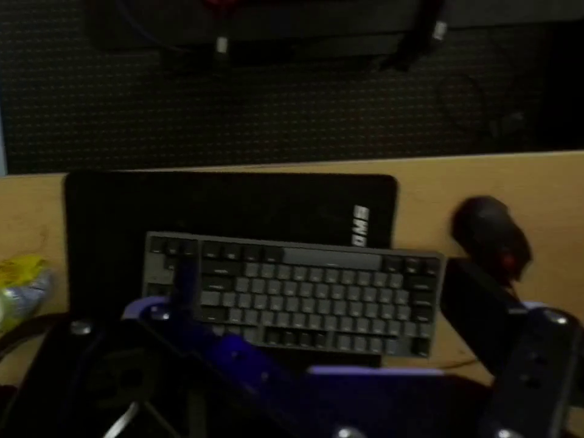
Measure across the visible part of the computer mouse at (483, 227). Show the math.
Real size ~ 10.6 cm
Endpoints: (460, 204), (524, 268)
Size in the image = sqrt((524 - 460)**2 + (268 - 204)**2) = 91 px
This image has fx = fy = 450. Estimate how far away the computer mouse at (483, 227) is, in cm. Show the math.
Distance = focal length * real size / size in the image = 450 * 10.6 / 91 = 52.4 cm
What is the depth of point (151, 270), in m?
0.547
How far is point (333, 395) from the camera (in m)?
0.080
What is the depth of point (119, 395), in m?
0.112
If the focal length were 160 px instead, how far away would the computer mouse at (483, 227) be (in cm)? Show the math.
Distance = focal length * real size / size in the image = 160 * 10.6 / 91 = 18.6 cm
